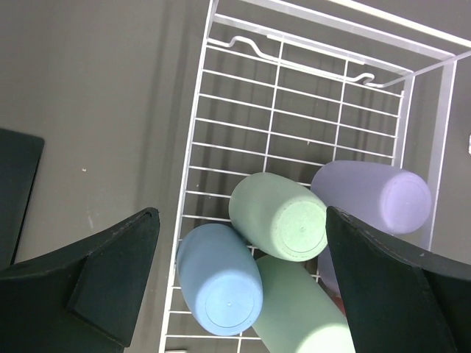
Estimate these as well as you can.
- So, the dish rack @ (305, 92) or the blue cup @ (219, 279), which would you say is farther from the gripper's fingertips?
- The dish rack.
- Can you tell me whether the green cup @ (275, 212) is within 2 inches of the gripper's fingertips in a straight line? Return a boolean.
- False
